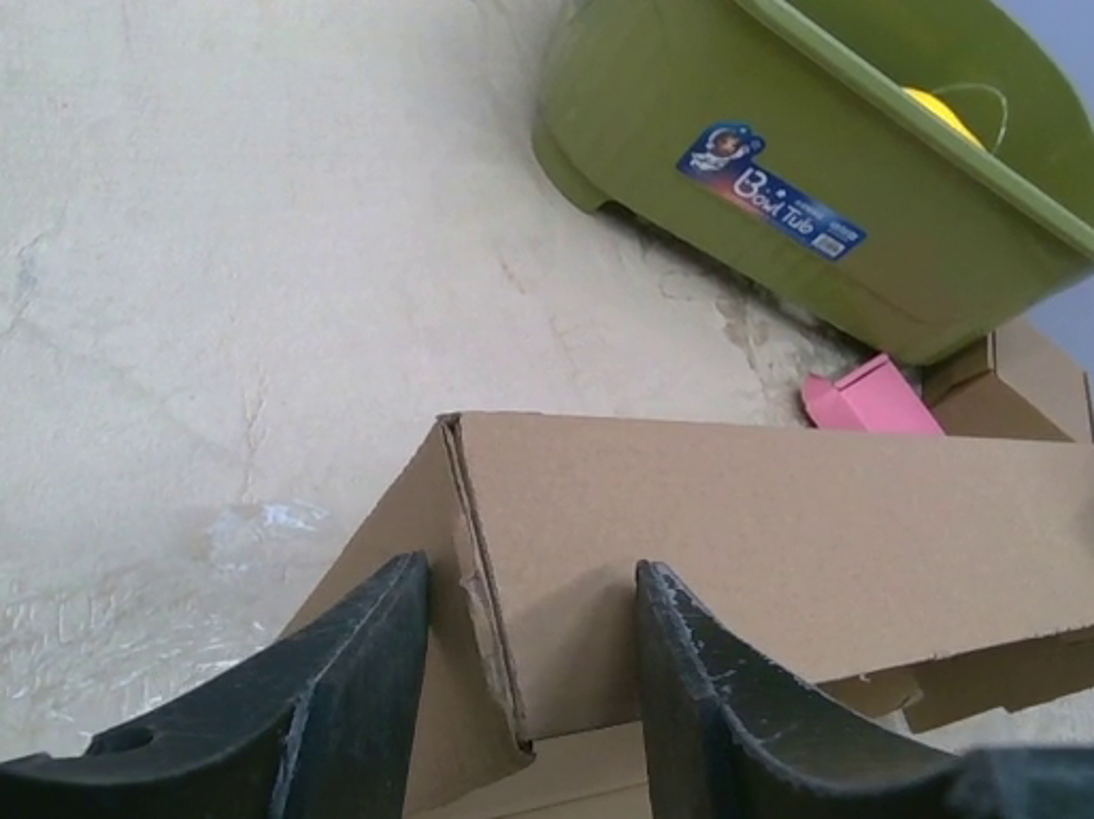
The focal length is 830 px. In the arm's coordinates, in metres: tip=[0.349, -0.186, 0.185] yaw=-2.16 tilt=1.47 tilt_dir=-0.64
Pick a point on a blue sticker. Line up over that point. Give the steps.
Blue sticker: pixel (720, 162)
Spot straight below the gripper: (529, 577)
Offset right in the picture: about 0.149 m
Offset up in the picture: about 0.319 m
Picture right, in the arm's axes = (cos(yaw), sin(yaw)) = (cos(-2.16), sin(-2.16)) = (-0.556, -0.831)
Picture up, in the arm's axes = (-sin(yaw), cos(yaw)) = (0.831, -0.556)
Move = offset right * picture right + offset up * picture up = 0.149 * (-0.556, -0.831) + 0.319 * (0.831, -0.556) = (0.182, -0.301) m
Target = tip + move = (0.349, -0.186) + (0.182, -0.301) = (0.531, -0.487) m
Length of the move = sqrt(0.182^2 + (-0.301)^2) = 0.352 m
Lined up already (within 0.02 m)? 0.352 >= 0.02, so no
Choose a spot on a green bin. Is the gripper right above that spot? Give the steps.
Green bin: pixel (728, 71)
Spot straight below the gripper: (529, 577)
Offset right in the picture: about 0.120 m
Offset up in the picture: about 0.319 m
Picture right, in the arm's axes = (cos(yaw), sin(yaw)) = (cos(-2.16), sin(-2.16)) = (-0.556, -0.831)
Picture up, in the arm's axes = (-sin(yaw), cos(yaw)) = (0.831, -0.556)
Move = offset right * picture right + offset up * picture up = 0.120 * (-0.556, -0.831) + 0.319 * (0.831, -0.556) = (0.198, -0.277) m
Target = tip + move = (0.349, -0.186) + (0.198, -0.277) = (0.547, -0.463) m
Length of the move = sqrt(0.198^2 + (-0.277)^2) = 0.340 m
Lined up (within 0.02 m)? 0.340 >= 0.02, so no
